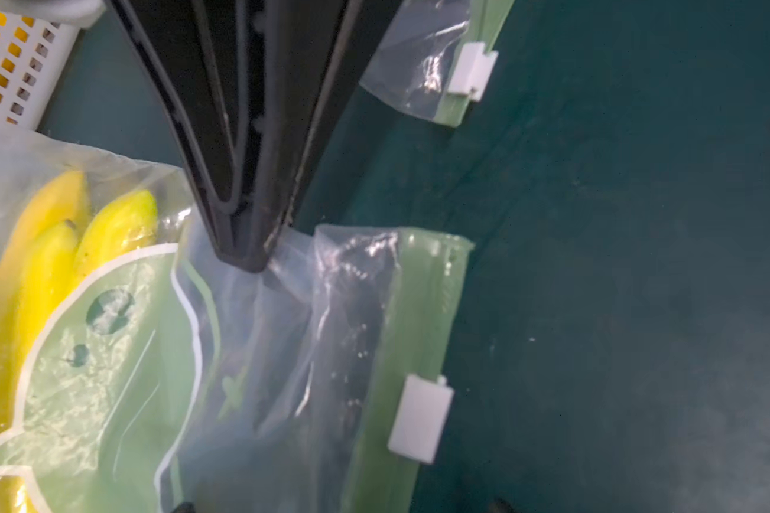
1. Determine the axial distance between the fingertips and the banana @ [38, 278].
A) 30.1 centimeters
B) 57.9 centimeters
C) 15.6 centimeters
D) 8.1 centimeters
D)
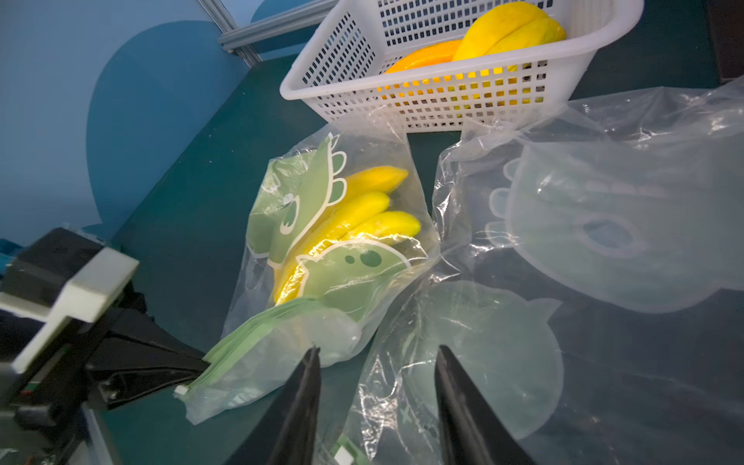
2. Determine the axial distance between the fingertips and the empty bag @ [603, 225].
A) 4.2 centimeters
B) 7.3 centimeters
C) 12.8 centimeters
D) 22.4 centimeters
C)
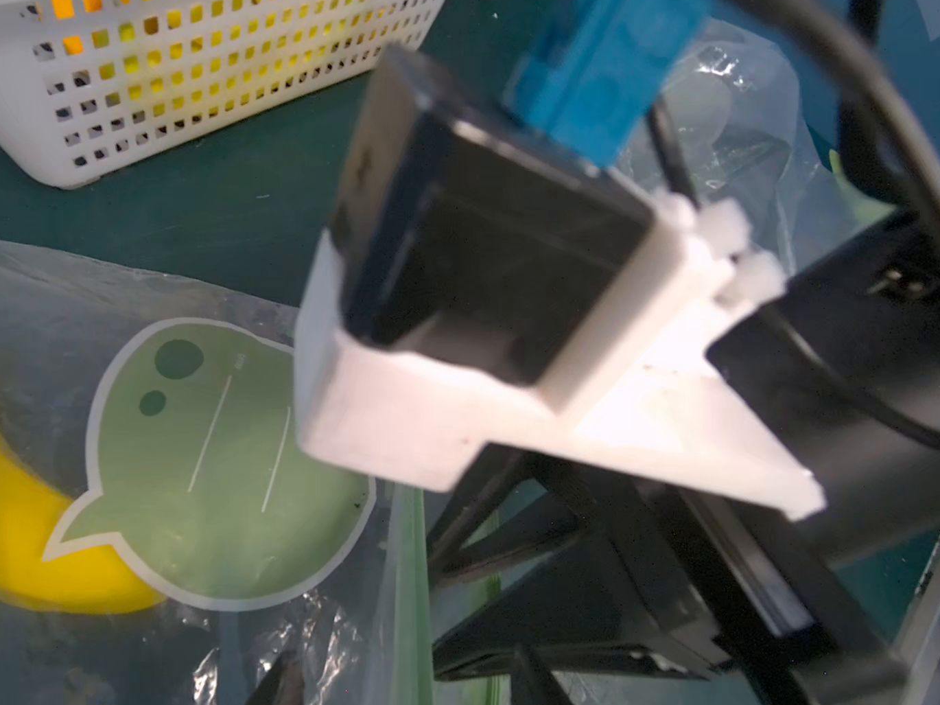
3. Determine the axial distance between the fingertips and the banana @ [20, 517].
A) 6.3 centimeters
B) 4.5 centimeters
B)
